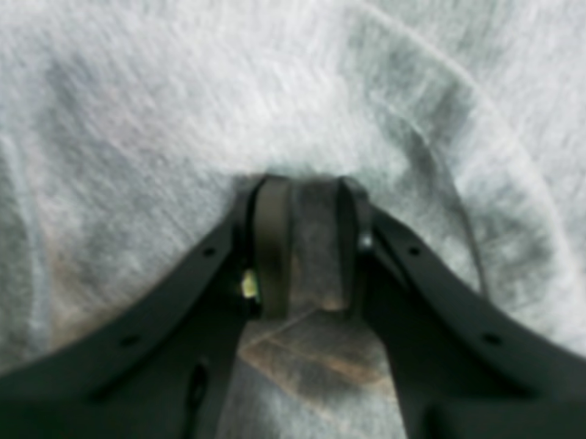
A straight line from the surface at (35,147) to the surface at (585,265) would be 7.5in long.
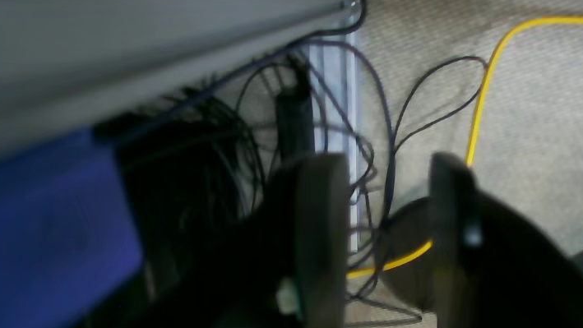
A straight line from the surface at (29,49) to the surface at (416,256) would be 23.7in long.
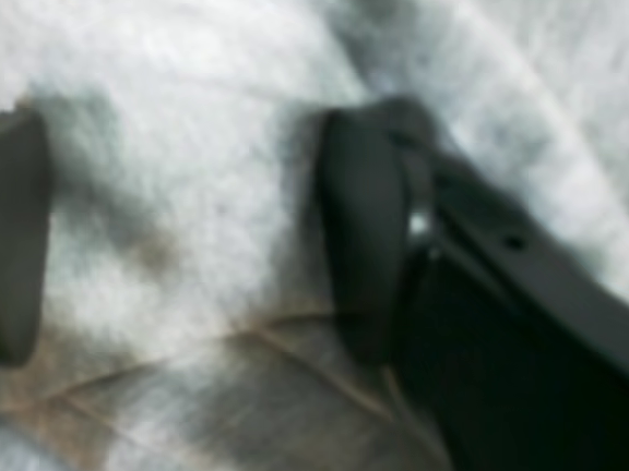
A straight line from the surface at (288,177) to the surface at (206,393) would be 1.5in long.
